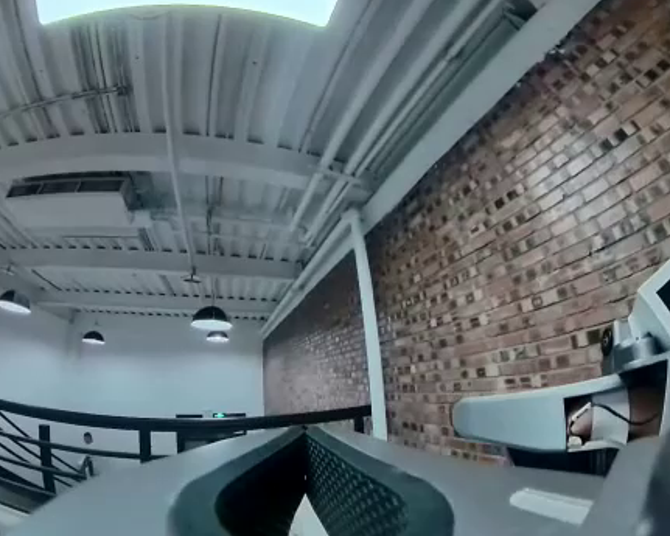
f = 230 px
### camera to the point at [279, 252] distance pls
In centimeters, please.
Close to 344.9 centimeters.

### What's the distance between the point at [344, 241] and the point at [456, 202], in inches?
It comes to 52.1 inches.

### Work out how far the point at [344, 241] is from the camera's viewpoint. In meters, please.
Approximately 2.479 meters.

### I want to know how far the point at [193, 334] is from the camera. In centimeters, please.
It's about 519.6 centimeters away.

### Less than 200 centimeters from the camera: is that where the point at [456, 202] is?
Yes

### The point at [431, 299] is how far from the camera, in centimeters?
That's 137.2 centimeters.

